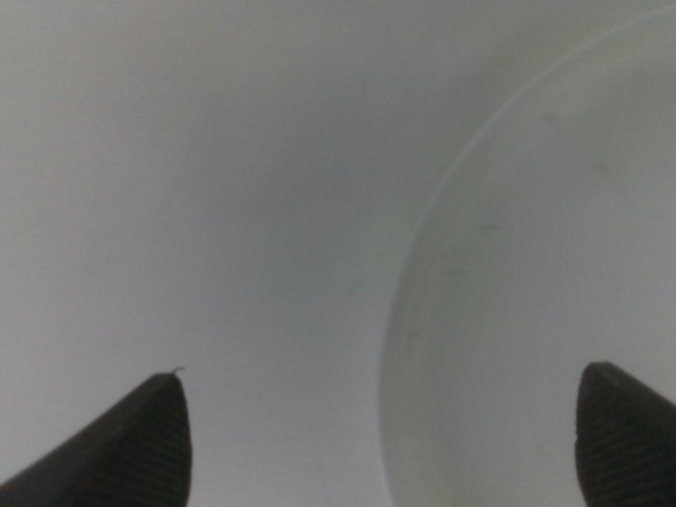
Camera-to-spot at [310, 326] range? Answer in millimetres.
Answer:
Around 173 mm
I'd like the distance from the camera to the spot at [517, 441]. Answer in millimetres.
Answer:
Around 174 mm
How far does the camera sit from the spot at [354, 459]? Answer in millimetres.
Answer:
Around 177 mm
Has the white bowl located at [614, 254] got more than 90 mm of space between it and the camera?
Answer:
Yes
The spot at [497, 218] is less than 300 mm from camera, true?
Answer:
Yes
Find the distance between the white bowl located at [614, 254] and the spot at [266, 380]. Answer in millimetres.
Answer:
Around 99 mm
